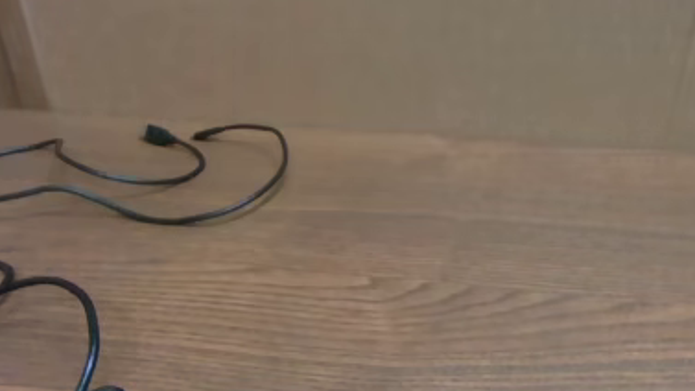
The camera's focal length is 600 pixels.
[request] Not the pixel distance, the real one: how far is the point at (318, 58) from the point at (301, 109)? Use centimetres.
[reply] 6.0
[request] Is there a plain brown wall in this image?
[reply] yes
